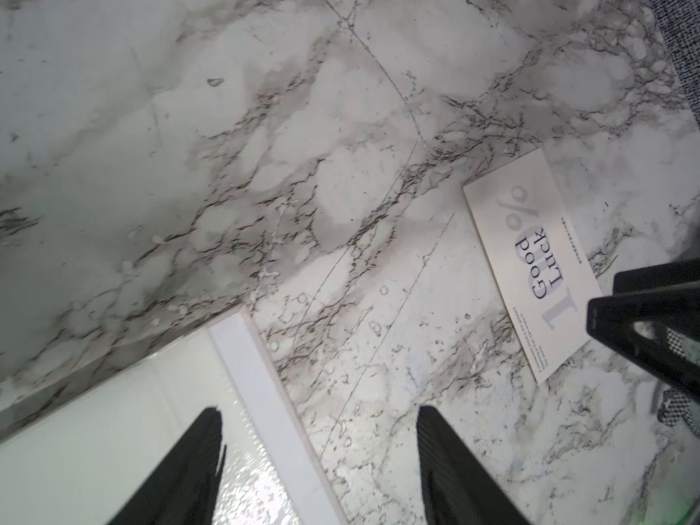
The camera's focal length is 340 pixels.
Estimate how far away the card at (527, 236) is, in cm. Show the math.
True size ≈ 13.9 cm
Endpoints: (499, 167), (574, 351)
Apparent size = sqrt((574 - 499)^2 + (351 - 167)^2) = 199 px
Depth = focal length * true size / apparent size = 340 * 13.9 / 199 = 23.7 cm
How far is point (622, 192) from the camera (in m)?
0.285
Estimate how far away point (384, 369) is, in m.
0.199
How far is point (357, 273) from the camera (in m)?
0.200
